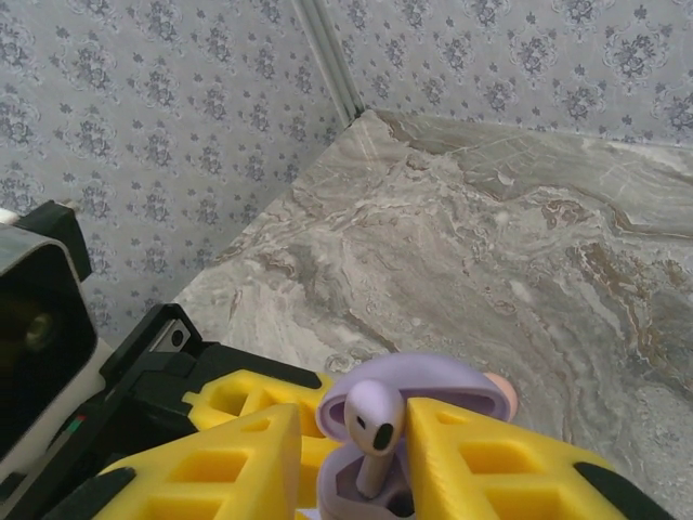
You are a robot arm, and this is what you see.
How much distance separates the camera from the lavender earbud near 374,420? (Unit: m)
approximately 0.085 m
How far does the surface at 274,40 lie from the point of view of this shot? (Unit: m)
approximately 0.705 m
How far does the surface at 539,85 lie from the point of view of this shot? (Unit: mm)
approximately 566 mm
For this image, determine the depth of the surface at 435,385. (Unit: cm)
approximately 10.3 cm
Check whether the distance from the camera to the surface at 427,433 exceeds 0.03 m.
yes
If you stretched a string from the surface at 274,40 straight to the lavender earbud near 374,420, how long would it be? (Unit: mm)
approximately 749 mm
